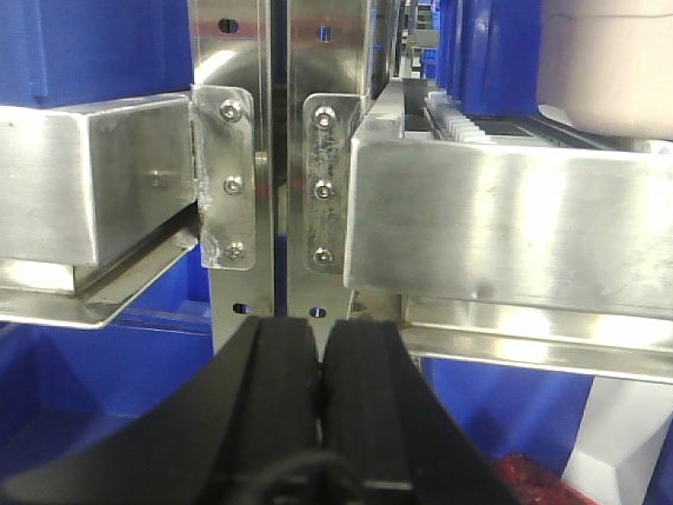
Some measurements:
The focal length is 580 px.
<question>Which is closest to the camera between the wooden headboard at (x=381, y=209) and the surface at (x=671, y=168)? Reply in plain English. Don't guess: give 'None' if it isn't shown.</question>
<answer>None</answer>
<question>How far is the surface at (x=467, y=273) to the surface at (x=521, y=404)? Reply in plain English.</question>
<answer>~72.4cm</answer>
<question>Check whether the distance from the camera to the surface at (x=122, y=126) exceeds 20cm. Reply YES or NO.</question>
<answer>YES.</answer>
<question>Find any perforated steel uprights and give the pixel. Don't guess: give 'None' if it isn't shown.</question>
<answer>(x=234, y=50)</answer>
